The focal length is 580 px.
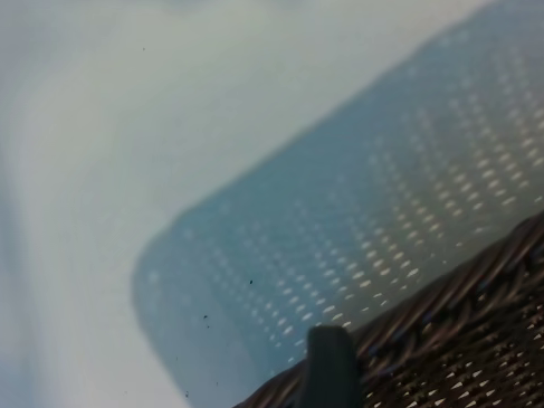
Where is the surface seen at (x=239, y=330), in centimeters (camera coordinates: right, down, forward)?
(-1.3, 4.8, 22.4)

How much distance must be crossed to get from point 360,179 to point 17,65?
0.14 m

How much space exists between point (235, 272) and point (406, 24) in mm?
107

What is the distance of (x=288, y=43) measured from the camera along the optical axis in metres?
0.20

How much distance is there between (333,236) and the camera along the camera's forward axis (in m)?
0.21

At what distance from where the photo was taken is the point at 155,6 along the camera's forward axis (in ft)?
0.66

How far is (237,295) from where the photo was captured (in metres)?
0.22

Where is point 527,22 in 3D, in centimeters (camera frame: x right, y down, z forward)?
(8.1, -5.7, 18.3)

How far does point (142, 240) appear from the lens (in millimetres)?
220

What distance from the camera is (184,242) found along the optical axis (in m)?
0.22

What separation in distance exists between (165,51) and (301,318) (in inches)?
4.34

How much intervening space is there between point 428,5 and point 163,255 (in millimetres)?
130

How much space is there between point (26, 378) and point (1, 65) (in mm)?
130

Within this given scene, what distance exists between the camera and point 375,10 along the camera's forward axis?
188 millimetres

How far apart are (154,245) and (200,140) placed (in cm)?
4.5

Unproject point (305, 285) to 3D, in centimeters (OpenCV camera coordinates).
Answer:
(1.2, 3.0, 21.6)

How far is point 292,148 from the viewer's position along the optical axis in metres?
0.20

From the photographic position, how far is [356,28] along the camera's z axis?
7.47 inches
